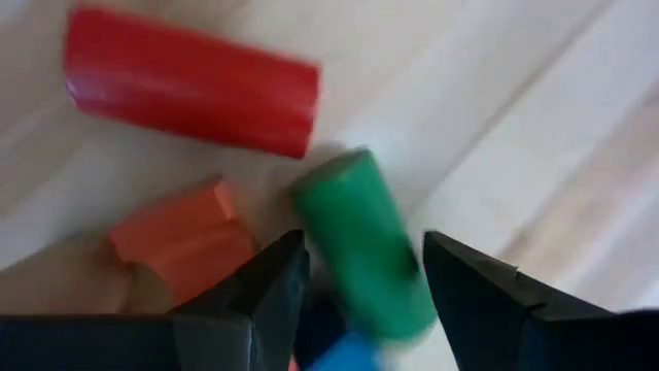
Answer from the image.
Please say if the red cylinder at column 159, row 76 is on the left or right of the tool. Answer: left
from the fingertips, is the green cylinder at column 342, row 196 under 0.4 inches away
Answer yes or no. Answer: no
